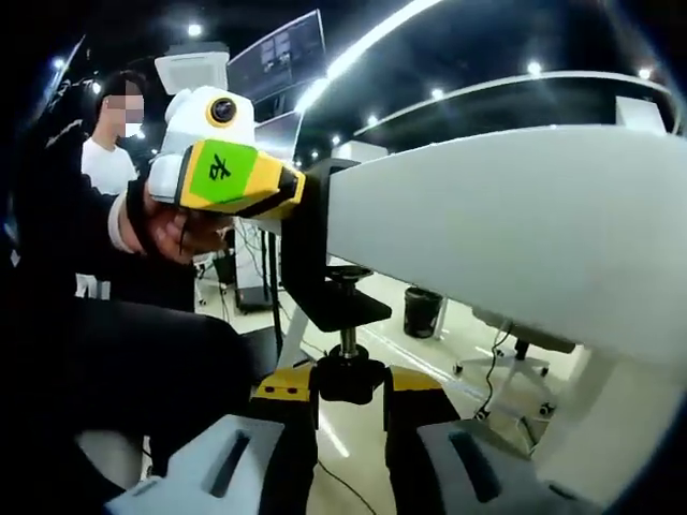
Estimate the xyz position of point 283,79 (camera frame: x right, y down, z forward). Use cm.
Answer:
(-28.6, -72.0, 66.8)

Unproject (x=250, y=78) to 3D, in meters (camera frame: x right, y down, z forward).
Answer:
(-0.487, -0.842, 0.723)

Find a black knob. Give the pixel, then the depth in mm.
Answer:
(349, 376), 98 mm

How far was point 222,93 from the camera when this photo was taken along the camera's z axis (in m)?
0.11

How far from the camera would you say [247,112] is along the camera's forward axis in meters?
0.13

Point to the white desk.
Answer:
(505, 215)

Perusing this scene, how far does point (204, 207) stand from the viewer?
63mm

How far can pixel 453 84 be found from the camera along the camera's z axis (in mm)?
2282

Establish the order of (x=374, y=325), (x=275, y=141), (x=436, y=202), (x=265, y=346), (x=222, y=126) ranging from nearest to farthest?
1. (x=436, y=202)
2. (x=222, y=126)
3. (x=275, y=141)
4. (x=265, y=346)
5. (x=374, y=325)

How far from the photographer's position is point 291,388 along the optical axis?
77 millimetres

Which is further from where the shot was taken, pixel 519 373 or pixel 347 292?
pixel 519 373

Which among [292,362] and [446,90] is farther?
[446,90]

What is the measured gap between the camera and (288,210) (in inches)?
3.04

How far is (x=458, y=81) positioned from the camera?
2176mm

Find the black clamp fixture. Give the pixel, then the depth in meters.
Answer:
(309, 268), 0.075 meters

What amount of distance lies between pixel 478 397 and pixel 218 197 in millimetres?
1118

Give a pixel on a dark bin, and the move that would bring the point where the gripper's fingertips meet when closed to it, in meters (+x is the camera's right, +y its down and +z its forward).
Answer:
(421, 311), offset (0.404, 0.277, 1.224)

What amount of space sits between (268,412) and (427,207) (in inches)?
3.07

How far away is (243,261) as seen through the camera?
6.520 feet

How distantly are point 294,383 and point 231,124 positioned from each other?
0.17 meters

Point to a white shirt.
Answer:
(107,166)

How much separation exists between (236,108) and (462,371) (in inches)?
50.07
